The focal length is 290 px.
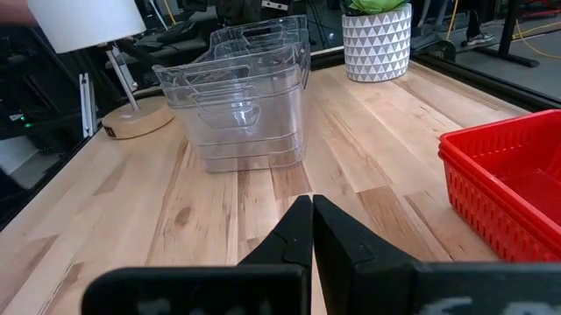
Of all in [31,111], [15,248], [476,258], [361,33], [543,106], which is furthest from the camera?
[31,111]

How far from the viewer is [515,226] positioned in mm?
190

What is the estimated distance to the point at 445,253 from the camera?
0.780 feet

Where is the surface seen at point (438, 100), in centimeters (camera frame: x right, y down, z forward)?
(25.7, -9.8, 47.4)

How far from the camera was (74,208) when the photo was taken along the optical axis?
1.288 ft

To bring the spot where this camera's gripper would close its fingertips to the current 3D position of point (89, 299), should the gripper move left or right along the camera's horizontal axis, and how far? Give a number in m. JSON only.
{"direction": "left", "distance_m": 0.035}

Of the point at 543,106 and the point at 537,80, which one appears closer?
the point at 543,106

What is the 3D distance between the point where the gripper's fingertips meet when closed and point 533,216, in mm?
155

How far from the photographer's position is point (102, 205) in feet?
1.276

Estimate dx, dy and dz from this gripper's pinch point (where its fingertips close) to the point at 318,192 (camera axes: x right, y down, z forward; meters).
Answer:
(0.028, 0.021, 0.224)

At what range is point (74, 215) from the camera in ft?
1.241

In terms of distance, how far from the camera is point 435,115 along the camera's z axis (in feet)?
1.426

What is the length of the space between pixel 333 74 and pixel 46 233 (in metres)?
0.608

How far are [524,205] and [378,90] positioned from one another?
1.361ft

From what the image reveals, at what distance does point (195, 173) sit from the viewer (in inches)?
16.32

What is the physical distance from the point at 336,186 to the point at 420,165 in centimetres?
10.5

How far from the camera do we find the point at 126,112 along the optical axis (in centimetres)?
60.9

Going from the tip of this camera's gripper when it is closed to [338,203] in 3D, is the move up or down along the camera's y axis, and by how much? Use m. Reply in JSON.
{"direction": "down", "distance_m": 0.031}

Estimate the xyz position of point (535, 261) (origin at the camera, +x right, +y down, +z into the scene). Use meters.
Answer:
(0.163, 0.067, 0.184)

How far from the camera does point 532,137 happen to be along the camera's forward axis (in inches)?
10.28

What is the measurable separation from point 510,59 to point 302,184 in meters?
3.642

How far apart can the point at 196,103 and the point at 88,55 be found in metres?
0.496

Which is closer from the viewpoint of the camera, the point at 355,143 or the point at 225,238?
the point at 225,238

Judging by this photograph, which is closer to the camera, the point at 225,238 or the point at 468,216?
the point at 468,216

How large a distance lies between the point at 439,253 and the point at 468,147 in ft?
0.326

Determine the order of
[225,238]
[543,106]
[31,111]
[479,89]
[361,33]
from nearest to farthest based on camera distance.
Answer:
[225,238]
[543,106]
[479,89]
[361,33]
[31,111]

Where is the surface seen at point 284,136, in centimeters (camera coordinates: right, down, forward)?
(-0.1, -2.8, 35.4)
